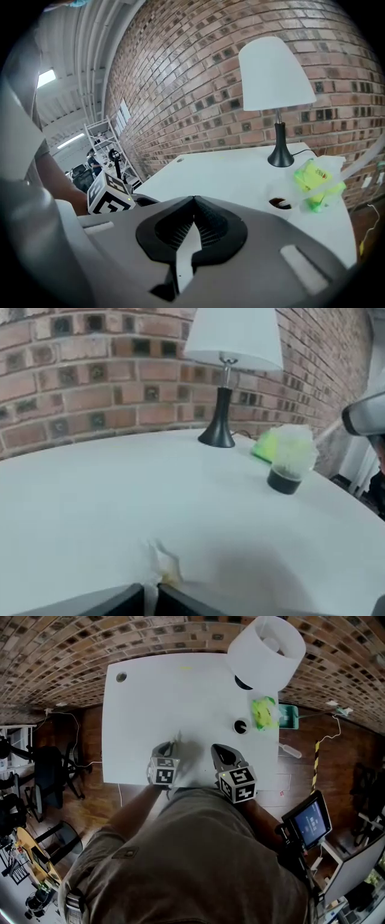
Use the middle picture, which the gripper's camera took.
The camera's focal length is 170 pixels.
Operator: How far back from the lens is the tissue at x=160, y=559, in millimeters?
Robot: Maybe 128 mm.
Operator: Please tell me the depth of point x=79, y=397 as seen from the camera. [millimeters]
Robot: Close to 346 mm.
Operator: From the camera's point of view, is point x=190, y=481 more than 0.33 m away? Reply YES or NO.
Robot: NO
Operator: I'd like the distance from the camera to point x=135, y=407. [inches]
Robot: 17.4 in.
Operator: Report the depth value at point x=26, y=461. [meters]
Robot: It's about 0.262 m away.
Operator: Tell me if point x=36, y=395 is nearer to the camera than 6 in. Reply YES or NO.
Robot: NO
